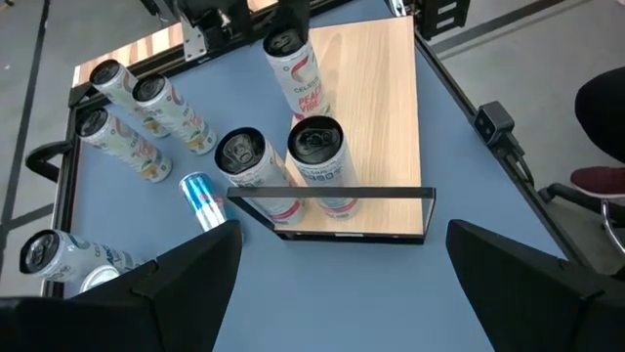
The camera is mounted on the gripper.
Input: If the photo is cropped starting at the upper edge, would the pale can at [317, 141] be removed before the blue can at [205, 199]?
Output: Yes
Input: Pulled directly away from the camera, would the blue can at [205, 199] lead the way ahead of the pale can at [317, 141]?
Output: Yes
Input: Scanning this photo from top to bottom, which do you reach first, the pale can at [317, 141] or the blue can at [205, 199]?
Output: The pale can
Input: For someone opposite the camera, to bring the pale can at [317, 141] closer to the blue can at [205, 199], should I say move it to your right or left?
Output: Right
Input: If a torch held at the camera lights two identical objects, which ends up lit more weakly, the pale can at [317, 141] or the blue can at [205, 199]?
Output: The blue can
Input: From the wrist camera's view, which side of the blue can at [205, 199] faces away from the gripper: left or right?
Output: Left
